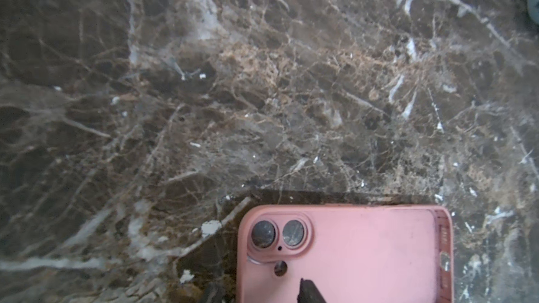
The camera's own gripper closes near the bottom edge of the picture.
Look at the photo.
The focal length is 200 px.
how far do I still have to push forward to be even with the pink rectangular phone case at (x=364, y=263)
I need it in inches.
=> 1.1 in ahead.
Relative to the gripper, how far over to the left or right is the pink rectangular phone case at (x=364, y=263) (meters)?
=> Estimate: 0.066 m to the right.
